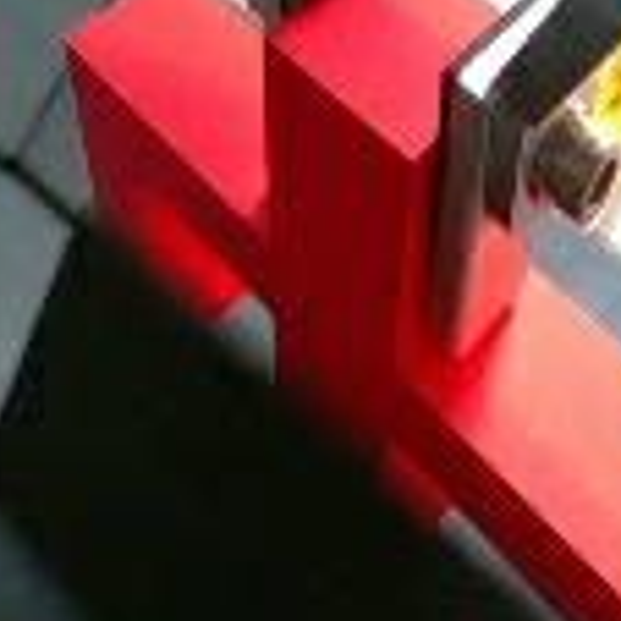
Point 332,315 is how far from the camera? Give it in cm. approx. 14.5 centimeters
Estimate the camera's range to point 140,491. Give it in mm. approx. 156 millimeters
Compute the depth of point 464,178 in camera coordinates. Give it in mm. approx. 116 millimeters
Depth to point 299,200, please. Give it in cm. approx. 13.8 centimeters
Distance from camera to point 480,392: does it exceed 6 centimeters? yes
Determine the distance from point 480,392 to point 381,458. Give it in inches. approx. 0.9 inches
